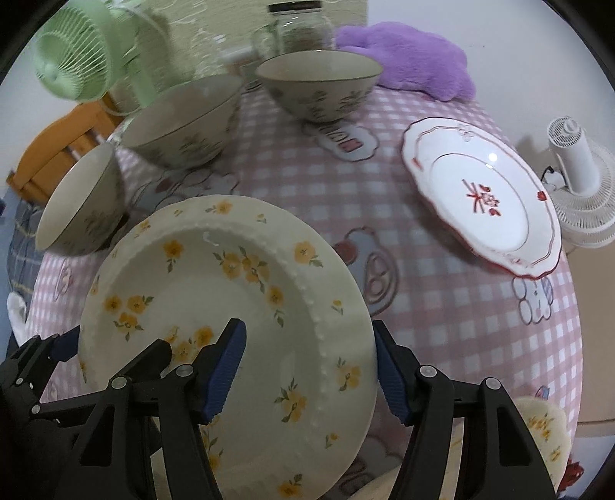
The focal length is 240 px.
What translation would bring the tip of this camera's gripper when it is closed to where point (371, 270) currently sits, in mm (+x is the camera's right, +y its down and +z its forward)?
(43, -32, 23)

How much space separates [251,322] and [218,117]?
0.501ft

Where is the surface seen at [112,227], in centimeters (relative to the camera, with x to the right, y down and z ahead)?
(-17.8, -3.4, 16.4)

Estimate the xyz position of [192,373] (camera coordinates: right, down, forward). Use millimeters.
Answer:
(-39, 38, 69)

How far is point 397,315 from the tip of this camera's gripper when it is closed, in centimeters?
5.8

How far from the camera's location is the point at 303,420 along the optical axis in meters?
0.090

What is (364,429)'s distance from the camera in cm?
7.7

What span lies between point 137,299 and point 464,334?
22.3 cm

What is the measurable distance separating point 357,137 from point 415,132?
6.2cm

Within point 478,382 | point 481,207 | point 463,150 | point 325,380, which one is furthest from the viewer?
point 463,150

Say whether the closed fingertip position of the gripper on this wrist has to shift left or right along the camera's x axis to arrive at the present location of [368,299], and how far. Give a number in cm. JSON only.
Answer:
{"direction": "right", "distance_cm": 3.9}

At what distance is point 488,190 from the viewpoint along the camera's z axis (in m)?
0.170

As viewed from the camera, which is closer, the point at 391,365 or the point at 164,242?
the point at 391,365

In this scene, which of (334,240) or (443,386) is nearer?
(443,386)

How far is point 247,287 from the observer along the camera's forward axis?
5.15 inches

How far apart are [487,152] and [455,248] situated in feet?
0.440

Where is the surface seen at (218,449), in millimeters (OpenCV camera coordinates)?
(-47, 100, 93)

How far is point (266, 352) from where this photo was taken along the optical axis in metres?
0.117

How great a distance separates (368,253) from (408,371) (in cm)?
9.8

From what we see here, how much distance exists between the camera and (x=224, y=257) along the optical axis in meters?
0.133

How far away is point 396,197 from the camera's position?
177mm

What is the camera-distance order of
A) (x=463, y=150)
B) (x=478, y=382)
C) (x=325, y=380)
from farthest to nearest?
(x=463, y=150)
(x=478, y=382)
(x=325, y=380)

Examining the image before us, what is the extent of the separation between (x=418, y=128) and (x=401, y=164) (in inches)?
1.54

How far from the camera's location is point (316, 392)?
0.091 meters

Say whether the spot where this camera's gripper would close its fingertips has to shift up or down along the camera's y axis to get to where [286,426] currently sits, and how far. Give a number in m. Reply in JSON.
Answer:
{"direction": "down", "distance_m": 0.042}

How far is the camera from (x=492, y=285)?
13.9 centimetres

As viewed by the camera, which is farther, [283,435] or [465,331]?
[465,331]
